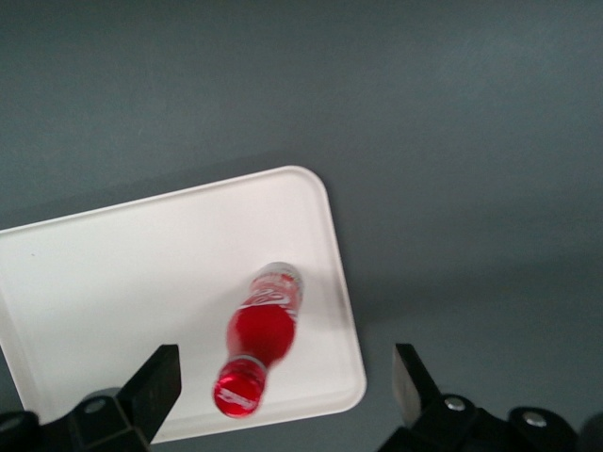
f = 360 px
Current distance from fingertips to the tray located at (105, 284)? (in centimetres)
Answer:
approximately 30.2 centimetres
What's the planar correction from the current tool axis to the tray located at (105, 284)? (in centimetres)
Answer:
20.2 centimetres left, 3.7 centimetres down
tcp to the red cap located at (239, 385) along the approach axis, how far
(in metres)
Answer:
approximately 0.040 metres
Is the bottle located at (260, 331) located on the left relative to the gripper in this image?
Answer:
yes
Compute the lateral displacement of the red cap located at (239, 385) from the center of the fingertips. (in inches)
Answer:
1.1 inches left
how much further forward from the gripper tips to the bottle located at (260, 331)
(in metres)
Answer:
approximately 0.085 metres
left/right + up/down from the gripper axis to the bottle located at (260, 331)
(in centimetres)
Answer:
2.1 centimetres left, 2.8 centimetres down
